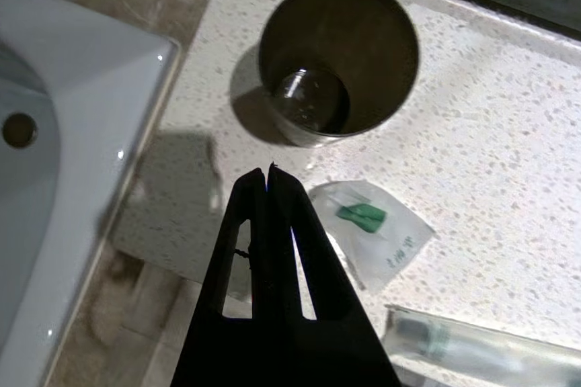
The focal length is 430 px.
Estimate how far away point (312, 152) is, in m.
0.320
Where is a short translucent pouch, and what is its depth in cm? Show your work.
Pixel: (378, 231)
Opposite edges: (322, 184), (406, 267)
Apparent size = sqrt((406 - 322)**2 + (267 - 184)**2) = 118 px
True size ~ 8.3 cm
Depth = focal length * true size / apparent size = 430 * 8.3 / 118 = 30.2 cm
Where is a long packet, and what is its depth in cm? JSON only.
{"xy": [512, 362], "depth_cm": 30.2}
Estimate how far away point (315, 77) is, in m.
0.319
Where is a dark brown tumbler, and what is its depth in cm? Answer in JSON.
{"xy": [337, 59], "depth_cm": 29.0}
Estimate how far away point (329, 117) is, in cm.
31.9
